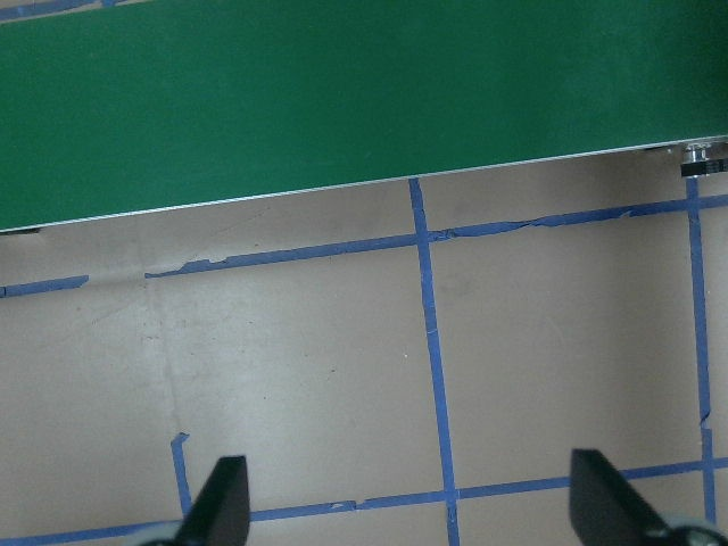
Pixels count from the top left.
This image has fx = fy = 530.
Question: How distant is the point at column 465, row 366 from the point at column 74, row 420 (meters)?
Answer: 0.365m

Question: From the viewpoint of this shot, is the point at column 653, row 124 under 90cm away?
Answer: yes

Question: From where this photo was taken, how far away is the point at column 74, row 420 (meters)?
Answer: 0.487m

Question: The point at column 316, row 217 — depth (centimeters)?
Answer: 46.4cm

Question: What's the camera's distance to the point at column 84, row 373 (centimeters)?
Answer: 48.2cm

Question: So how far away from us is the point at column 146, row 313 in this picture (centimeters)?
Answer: 47.5cm

